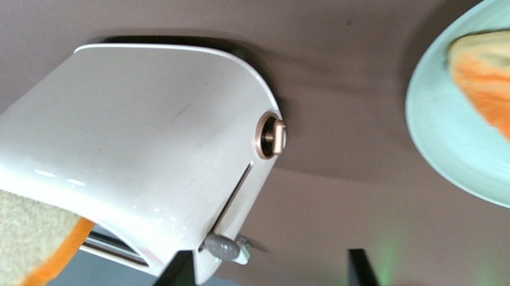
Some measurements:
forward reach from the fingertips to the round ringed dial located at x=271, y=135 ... 6 inches.
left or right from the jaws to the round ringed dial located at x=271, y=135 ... Left.
